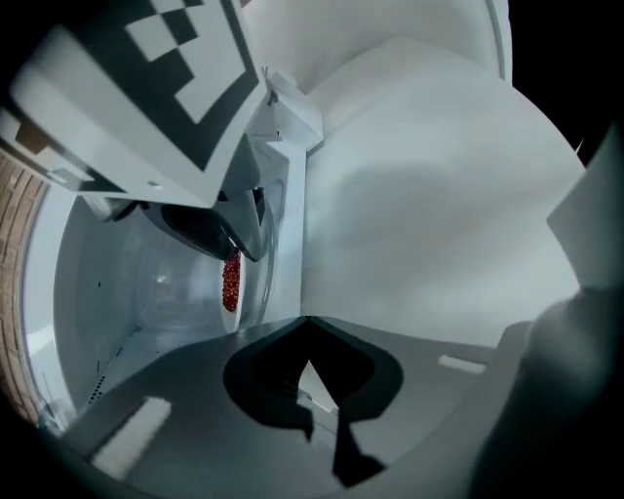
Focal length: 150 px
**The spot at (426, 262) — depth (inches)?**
3.9 inches

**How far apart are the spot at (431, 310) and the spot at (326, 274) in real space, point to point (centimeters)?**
10.7 centimeters

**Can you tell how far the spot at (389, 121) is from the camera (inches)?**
5.0 inches

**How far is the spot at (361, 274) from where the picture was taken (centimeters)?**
13.7 centimeters

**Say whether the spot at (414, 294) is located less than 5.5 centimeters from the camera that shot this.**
no

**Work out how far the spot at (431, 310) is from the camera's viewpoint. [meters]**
0.089 meters

